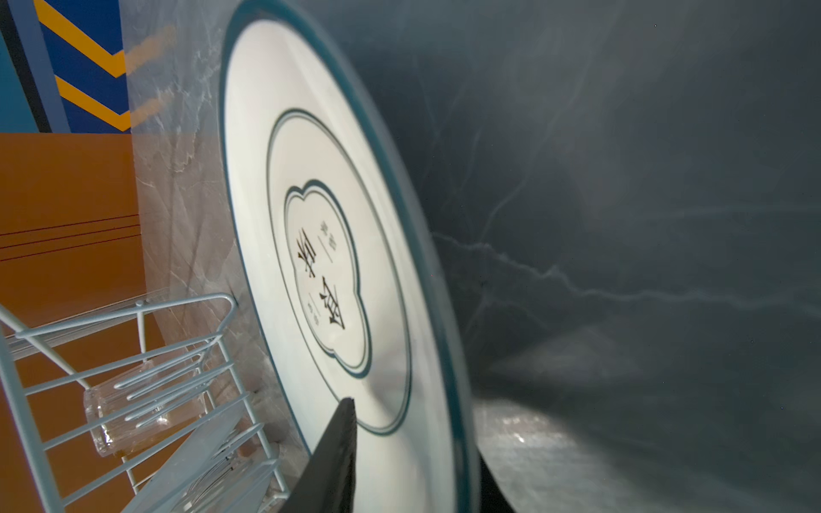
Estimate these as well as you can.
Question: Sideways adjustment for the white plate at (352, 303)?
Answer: 1.8 centimeters to the left

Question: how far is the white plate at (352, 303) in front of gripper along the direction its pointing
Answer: approx. 3.2 centimeters

